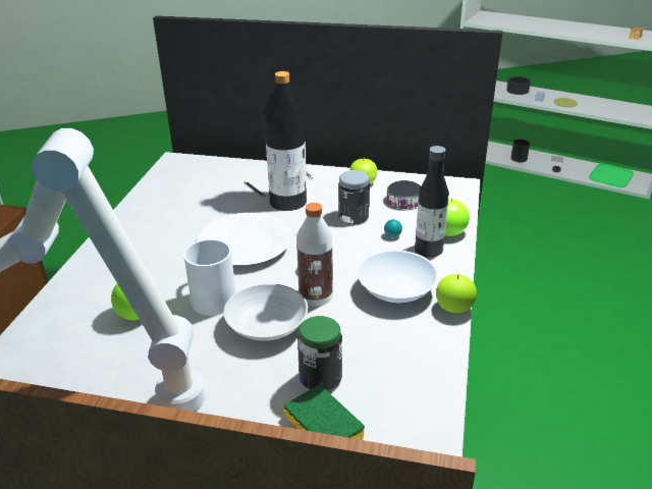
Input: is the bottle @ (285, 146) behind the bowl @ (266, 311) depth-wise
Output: Yes
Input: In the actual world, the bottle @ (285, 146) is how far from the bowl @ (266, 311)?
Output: I'd say 0.40 m.
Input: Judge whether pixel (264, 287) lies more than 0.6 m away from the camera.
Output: Yes
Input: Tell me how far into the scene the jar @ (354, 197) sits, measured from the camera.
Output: The jar @ (354, 197) sits about 1.48 m away.
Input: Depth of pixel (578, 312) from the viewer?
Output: About 2.32 m.
